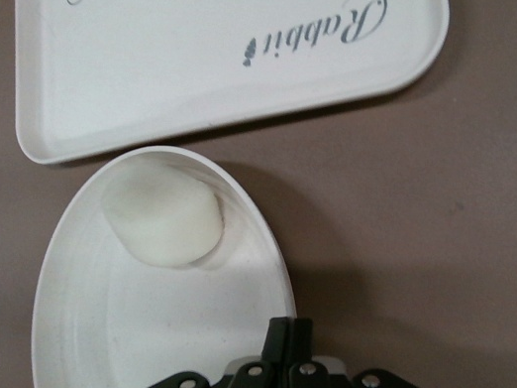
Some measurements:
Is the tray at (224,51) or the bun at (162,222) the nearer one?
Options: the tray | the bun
the bun
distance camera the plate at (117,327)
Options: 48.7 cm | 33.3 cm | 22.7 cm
22.7 cm
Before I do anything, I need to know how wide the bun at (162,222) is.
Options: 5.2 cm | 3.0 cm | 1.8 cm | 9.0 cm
5.2 cm
